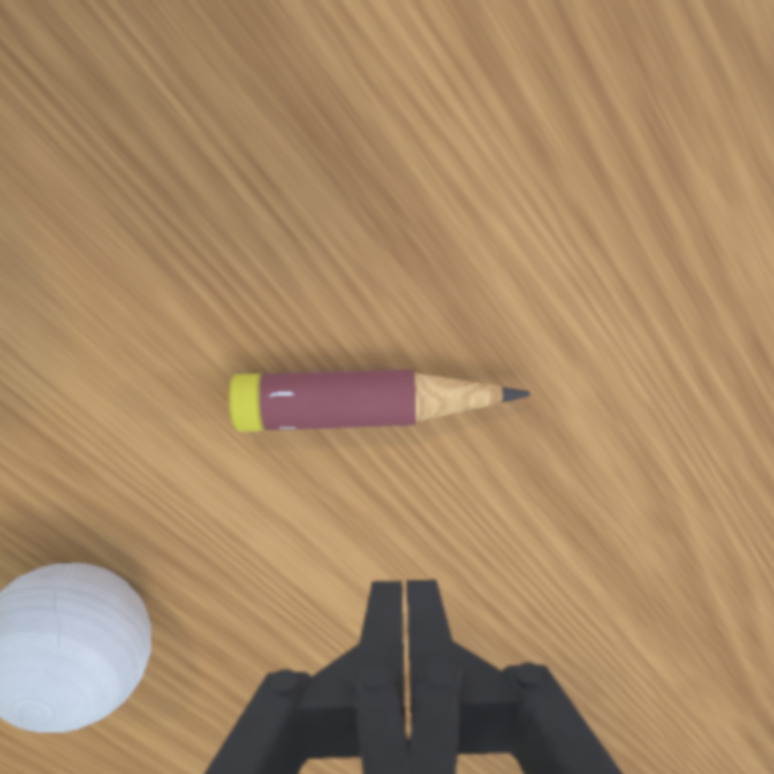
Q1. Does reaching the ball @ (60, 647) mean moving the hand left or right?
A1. Left

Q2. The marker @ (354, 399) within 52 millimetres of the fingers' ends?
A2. Nope

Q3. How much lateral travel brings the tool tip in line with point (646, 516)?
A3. Right: 9.2 centimetres

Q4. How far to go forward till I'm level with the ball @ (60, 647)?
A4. 4.9 centimetres

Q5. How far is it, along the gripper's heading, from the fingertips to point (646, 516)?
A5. 10.1 centimetres

